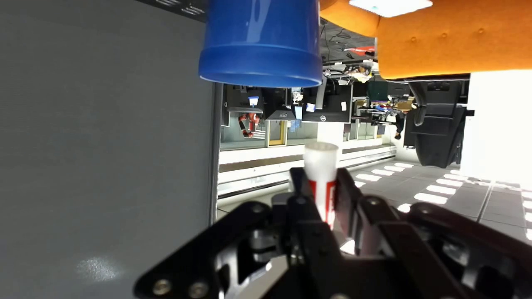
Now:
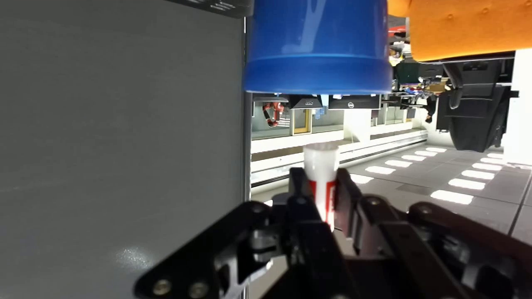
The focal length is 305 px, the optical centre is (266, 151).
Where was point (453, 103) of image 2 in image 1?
[418, 120]
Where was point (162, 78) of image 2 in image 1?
[132, 76]
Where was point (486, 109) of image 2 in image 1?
[448, 128]
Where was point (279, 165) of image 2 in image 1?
[253, 175]
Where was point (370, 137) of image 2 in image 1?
[343, 151]
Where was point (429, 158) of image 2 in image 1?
[397, 173]
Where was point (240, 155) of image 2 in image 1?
[208, 156]
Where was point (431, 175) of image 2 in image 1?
[398, 189]
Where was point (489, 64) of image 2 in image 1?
[450, 86]
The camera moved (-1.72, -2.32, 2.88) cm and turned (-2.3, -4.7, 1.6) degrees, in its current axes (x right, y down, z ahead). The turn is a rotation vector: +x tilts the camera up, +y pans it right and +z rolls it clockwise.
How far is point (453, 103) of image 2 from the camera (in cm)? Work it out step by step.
Match in image 1: (418, 120)
Lens distortion: small
Corrected for the turn = (418, 120) rotated by (2.3, 4.7, -1.6) degrees = (450, 101)
Shift in x = 450 - 453 = -3 px, too small to triangulate
Depth ≈ 384.2 cm
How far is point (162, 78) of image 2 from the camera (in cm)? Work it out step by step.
Match in image 1: (132, 76)
Lens distortion: small
Corrected for the turn = (132, 76) rotated by (2.3, 4.7, -1.6) degrees = (158, 69)
Shift in y = 69 - 78 = -9 px, too small to triangulate
Depth ≈ 55.1 cm
